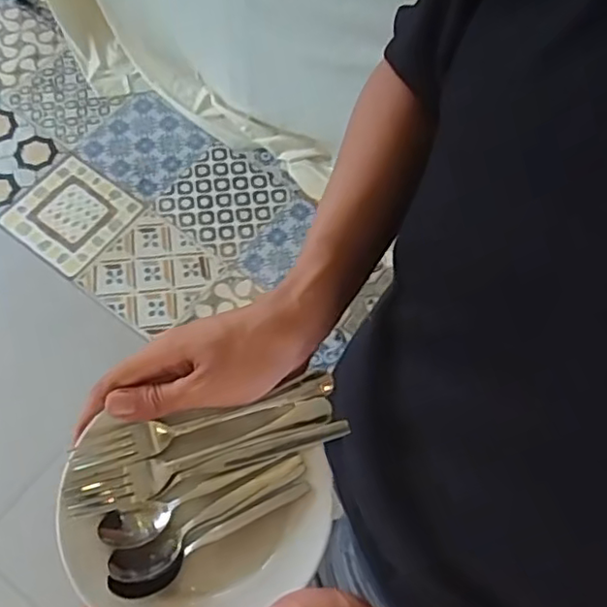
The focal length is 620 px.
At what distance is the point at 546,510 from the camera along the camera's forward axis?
1.608 feet

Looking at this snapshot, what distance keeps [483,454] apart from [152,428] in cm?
27.4

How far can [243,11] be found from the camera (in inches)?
54.93

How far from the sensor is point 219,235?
1757mm

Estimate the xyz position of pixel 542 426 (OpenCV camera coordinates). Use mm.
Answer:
(197, 101, 514)

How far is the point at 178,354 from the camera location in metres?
0.405

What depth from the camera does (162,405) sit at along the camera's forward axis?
0.404 m

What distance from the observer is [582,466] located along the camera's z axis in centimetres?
49.6

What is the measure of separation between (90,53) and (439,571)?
1.931 m

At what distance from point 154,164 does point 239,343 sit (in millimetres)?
1566

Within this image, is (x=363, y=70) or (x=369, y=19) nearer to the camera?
(x=369, y=19)

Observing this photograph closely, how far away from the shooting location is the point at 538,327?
0.522 meters

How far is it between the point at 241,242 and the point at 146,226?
27.2 centimetres

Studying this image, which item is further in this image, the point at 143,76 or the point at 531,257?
the point at 143,76

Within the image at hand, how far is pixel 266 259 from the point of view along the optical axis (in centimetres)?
173.2

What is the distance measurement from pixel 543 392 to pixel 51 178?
164.3 centimetres

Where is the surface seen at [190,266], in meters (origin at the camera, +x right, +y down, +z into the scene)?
(-0.311, -0.103, 1.713)

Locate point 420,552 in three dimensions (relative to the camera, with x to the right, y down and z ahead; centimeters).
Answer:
(9.2, 19.5, 48.9)

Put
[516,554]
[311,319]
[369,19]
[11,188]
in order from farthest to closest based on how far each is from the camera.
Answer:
[11,188]
[369,19]
[516,554]
[311,319]

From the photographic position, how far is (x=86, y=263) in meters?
1.692

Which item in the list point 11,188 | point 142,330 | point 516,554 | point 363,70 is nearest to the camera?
point 516,554

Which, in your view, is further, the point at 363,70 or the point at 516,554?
the point at 363,70

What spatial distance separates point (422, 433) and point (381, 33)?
3.516 feet
